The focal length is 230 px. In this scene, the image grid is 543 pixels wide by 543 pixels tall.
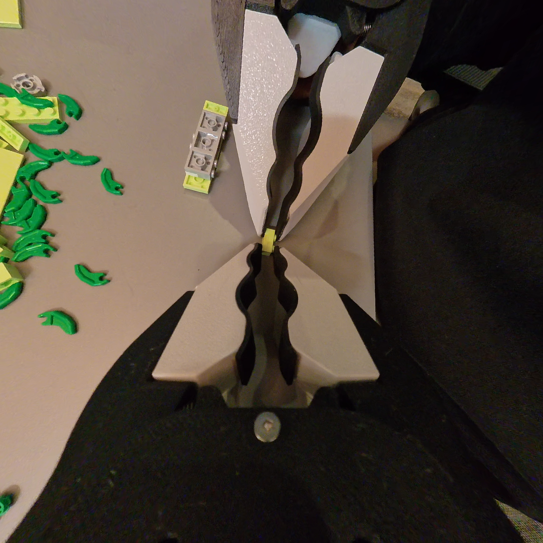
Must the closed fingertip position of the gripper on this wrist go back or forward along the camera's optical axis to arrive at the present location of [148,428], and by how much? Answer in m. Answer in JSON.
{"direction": "back", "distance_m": 0.103}

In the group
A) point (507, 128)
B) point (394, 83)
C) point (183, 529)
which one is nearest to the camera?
point (183, 529)

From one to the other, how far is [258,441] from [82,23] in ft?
0.913

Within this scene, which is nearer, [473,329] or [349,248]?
[473,329]

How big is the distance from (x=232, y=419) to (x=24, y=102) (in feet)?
0.697

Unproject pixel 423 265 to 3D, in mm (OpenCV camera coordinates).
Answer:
(98, -4, 148)

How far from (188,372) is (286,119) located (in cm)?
19.4

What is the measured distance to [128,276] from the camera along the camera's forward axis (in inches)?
5.29

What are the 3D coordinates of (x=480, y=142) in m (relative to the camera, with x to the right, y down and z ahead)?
(0.138, -0.085, 0.150)

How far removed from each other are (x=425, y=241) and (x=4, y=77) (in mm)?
290

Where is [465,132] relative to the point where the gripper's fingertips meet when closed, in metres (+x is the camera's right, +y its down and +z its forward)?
(0.135, -0.082, 0.005)

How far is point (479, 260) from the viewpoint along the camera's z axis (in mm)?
131

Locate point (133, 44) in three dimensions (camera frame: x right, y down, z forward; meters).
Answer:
(-0.102, -0.168, 0.169)

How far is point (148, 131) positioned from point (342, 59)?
0.421 ft

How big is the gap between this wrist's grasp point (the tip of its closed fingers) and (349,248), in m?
0.060

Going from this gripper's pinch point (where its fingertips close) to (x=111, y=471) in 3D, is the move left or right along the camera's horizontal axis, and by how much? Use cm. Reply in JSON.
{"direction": "left", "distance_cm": 3.1}

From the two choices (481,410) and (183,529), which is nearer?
(183,529)

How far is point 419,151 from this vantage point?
0.170m

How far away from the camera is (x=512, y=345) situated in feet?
0.378

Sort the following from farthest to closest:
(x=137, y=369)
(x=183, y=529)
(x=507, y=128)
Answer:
1. (x=507, y=128)
2. (x=137, y=369)
3. (x=183, y=529)

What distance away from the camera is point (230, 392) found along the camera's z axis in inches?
5.04

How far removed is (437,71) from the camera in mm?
249

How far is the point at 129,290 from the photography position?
0.133m

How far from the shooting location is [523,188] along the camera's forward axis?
0.127 meters

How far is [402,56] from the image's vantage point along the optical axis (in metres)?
0.104

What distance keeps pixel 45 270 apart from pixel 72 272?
0.51 inches

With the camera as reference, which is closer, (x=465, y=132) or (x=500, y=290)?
(x=500, y=290)
